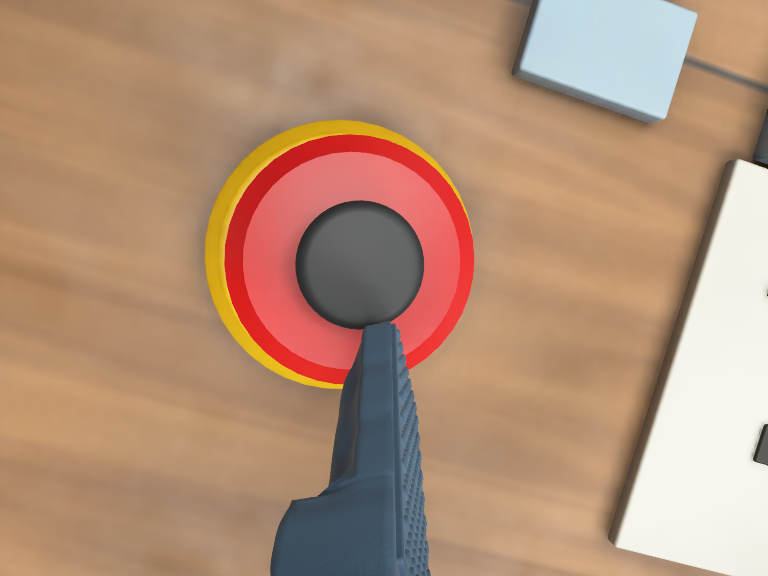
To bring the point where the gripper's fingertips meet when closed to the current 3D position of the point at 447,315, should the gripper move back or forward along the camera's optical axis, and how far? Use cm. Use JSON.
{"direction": "forward", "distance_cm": 3.9}

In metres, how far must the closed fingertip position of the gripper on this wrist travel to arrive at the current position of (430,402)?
0.13

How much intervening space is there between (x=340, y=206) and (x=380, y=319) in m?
0.04

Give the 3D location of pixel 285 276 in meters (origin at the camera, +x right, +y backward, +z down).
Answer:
(-0.034, -0.231, -0.004)

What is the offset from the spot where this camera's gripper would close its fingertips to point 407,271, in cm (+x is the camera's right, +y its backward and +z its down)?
(0.0, -0.4, -3.0)

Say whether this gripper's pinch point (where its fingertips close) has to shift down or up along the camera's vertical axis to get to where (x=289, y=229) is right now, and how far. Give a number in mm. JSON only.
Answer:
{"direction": "up", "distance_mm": 45}

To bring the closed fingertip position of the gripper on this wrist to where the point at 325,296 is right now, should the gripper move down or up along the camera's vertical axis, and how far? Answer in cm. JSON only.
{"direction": "up", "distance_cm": 2.2}

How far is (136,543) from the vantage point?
0.31 metres

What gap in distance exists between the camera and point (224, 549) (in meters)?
0.32

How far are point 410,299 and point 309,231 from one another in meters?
0.04

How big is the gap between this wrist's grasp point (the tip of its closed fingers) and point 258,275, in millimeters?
65

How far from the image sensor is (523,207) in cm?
32.4

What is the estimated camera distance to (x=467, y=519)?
33.3cm

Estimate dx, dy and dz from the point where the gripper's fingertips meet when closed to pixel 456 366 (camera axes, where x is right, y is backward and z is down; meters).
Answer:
(0.028, -0.124, 0.013)

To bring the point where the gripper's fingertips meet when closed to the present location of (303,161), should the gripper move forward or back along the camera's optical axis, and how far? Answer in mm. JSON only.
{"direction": "forward", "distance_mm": 29}

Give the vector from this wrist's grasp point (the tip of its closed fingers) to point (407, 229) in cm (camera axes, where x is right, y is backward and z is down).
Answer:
(0.0, -0.4, -4.3)

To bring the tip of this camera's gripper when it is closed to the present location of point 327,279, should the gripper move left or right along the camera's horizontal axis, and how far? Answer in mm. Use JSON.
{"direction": "left", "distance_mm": 25}

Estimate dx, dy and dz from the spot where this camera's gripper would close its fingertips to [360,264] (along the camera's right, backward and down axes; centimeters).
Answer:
(-1.5, -0.2, -3.2)

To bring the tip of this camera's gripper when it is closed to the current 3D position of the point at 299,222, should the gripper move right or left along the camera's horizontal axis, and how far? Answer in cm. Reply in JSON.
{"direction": "left", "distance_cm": 3.6}

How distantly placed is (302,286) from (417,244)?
37 millimetres
